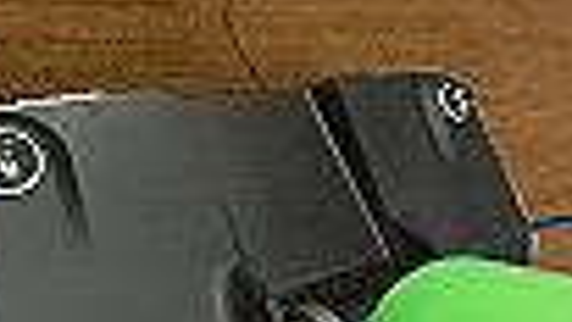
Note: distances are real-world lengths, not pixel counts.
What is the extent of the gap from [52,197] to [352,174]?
0.330 metres

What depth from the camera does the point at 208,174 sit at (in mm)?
489

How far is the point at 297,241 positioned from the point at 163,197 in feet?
0.503

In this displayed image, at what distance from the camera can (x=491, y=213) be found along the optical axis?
64.5 centimetres

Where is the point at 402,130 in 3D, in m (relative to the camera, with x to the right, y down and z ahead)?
(0.147, -0.038, 0.639)

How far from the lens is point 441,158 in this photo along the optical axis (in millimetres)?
649

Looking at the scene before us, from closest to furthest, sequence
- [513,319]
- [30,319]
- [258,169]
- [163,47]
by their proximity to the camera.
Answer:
[513,319]
[30,319]
[258,169]
[163,47]

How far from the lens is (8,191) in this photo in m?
0.416

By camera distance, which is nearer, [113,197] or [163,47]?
[113,197]

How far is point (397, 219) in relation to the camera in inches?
22.62

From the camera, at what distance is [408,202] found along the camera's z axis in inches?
23.32

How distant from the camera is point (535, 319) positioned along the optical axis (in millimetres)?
138

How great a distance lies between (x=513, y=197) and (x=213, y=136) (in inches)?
16.35

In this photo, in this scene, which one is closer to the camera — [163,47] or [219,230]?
[219,230]

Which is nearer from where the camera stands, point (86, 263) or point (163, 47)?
point (86, 263)

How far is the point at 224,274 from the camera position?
449 millimetres

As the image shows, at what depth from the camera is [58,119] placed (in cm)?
45.9

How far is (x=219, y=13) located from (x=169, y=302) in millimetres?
502

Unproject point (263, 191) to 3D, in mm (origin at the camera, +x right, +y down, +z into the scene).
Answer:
(-24, 34, 554)

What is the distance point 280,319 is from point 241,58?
453 millimetres

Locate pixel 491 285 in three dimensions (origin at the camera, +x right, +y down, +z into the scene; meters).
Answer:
(0.069, 0.042, 0.164)

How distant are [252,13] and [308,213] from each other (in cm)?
37.8

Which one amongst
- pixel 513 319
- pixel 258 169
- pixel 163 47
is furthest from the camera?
pixel 163 47
